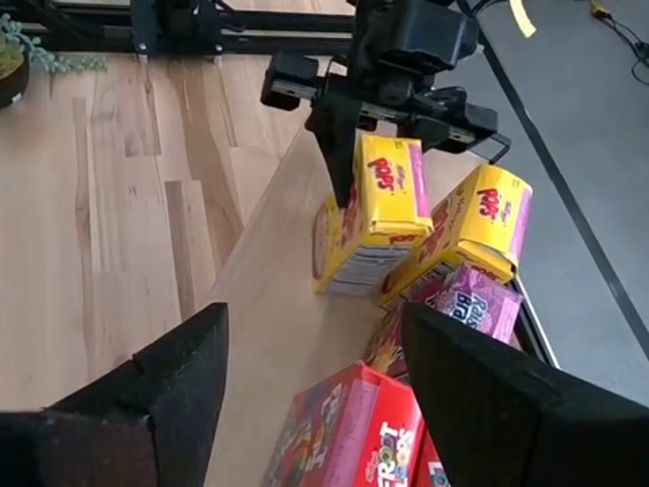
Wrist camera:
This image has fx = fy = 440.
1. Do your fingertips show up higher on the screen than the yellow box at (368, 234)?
no
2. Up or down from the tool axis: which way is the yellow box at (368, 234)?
down
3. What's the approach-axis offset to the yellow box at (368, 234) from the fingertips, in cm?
17.0
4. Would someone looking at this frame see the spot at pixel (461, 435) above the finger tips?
no
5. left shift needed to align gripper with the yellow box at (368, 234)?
no
